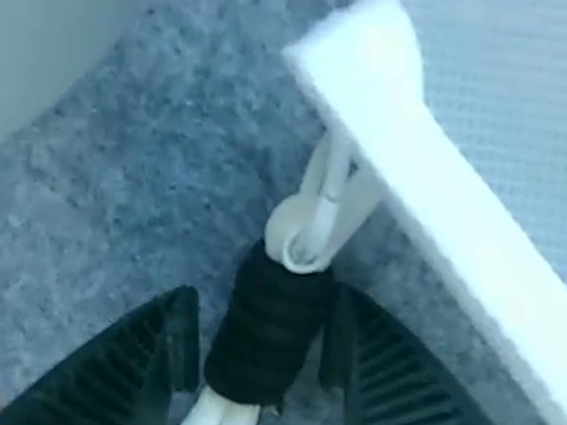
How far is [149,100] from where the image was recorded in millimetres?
137

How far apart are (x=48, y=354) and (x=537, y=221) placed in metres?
0.103

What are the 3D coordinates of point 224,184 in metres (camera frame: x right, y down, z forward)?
(-0.012, -0.006, 0.134)

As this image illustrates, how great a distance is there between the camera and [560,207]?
0.124m

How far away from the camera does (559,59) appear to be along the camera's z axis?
0.123 meters

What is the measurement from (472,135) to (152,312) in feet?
0.223

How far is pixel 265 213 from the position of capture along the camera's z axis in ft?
0.436

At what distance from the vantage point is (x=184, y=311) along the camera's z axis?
0.391 ft

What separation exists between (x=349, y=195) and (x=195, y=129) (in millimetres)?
36

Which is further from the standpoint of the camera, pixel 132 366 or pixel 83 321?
pixel 83 321

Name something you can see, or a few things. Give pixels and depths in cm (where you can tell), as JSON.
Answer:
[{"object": "black toggle", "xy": [263, 336], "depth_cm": 11.9}, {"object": "white ring", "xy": [303, 237]}]

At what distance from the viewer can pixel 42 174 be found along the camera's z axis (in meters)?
0.140

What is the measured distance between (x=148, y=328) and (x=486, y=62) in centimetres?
7.9

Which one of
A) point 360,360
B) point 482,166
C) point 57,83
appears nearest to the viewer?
point 57,83

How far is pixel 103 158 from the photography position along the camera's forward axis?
0.453 feet

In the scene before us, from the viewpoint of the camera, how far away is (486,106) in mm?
125

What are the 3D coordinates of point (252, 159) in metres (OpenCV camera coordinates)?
(-0.006, -0.011, 0.133)

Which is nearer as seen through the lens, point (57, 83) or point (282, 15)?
point (57, 83)
